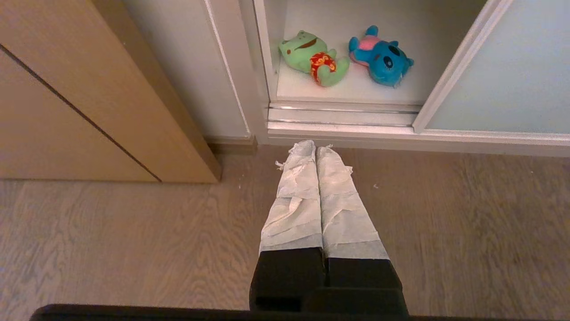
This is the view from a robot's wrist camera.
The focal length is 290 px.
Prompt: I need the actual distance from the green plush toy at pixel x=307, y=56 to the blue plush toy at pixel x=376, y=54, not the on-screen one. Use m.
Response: About 0.175 m, straight-line.

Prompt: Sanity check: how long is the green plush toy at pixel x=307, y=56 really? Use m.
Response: Approximately 0.181 m.

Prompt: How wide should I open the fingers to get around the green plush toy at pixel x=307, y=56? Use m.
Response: I'd say 0.100 m.

